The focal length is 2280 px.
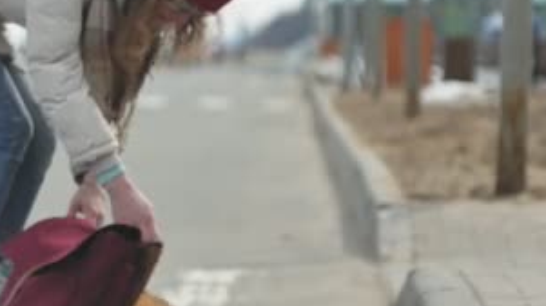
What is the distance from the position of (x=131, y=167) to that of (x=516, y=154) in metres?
6.13

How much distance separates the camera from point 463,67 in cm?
3566

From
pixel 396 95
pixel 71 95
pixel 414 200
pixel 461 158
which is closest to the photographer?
pixel 71 95

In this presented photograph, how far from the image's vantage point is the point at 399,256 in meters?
10.2

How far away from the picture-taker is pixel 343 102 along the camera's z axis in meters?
29.4

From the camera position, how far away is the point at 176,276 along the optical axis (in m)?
9.93

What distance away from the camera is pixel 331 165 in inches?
710

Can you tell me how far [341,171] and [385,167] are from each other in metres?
1.74

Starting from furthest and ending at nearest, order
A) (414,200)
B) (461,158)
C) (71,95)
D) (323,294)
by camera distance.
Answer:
(461,158) > (414,200) > (323,294) > (71,95)

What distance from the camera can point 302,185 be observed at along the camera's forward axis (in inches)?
636

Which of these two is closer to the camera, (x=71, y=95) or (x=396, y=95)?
(x=71, y=95)

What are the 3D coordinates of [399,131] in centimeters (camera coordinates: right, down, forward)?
(109, -19, 1967)

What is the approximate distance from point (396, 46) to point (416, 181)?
22.5 m

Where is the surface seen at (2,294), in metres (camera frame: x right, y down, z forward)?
(-0.71, 0.37, 6.01)

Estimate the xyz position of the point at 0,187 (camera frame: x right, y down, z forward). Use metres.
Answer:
(-0.74, 0.09, 6.16)

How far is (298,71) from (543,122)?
55014 mm

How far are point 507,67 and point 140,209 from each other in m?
6.37

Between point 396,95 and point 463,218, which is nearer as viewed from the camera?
point 463,218

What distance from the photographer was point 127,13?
236 inches

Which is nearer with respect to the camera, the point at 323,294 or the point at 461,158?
the point at 323,294

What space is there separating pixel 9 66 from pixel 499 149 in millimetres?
6020

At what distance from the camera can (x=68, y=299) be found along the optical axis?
232 inches

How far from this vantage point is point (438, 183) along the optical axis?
12.8 m
